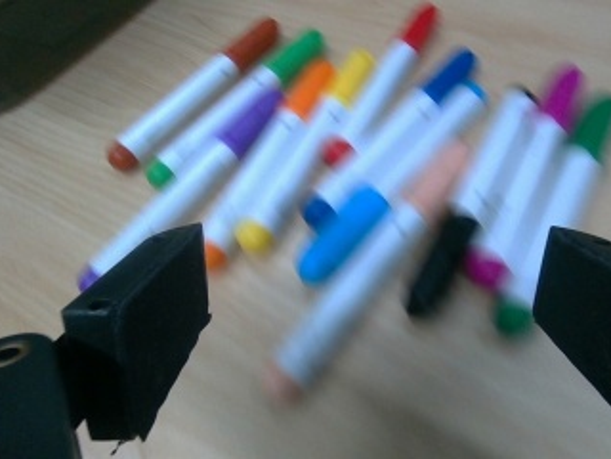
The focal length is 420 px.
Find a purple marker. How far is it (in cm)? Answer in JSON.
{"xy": [168, 211], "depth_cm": 18.6}
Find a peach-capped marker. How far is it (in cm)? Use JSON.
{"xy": [312, 345], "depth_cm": 14.4}
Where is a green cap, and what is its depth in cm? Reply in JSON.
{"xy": [287, 62], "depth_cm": 23.5}
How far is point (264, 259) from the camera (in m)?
0.18
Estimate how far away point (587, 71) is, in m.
0.23
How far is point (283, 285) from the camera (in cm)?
17.2
